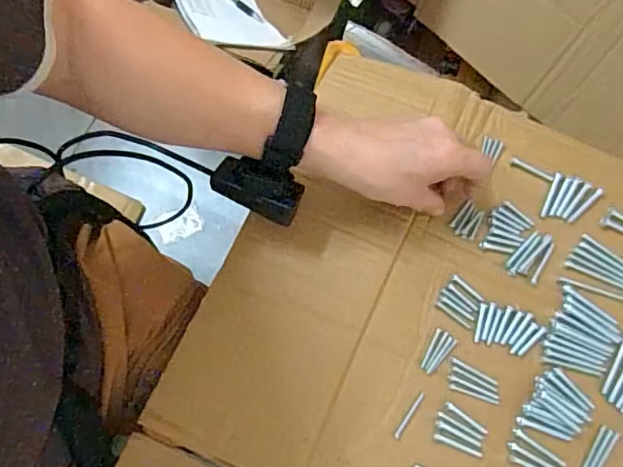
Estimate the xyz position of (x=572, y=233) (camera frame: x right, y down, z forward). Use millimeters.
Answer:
(228, 1, 463)

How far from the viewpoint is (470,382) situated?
16.80 inches

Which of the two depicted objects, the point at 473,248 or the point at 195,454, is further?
the point at 473,248

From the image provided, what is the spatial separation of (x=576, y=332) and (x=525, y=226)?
0.098 m

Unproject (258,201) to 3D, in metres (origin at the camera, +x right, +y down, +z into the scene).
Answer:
(-0.041, -0.024, 0.418)

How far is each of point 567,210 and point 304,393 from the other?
0.916 ft

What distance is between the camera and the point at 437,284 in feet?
1.478

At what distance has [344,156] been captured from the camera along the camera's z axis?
0.390m

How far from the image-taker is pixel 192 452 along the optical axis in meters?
0.418

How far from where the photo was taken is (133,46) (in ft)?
1.106

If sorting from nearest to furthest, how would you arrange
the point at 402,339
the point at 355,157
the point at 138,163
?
the point at 355,157, the point at 402,339, the point at 138,163

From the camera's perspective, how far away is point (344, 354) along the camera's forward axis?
435 mm

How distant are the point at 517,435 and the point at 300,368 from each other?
0.596ft

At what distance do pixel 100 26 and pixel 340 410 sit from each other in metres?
0.319

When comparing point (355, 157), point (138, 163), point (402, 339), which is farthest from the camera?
point (138, 163)

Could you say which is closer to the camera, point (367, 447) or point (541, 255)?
point (367, 447)

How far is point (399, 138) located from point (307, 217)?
0.116m

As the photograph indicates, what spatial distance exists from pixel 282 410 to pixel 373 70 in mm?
327

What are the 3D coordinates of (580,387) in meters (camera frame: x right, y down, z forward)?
(0.220, 0.127, 0.426)

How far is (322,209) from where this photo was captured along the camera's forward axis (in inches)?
18.43

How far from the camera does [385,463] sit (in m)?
0.409

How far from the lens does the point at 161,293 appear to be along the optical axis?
462 mm

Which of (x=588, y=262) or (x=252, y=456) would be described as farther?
(x=588, y=262)
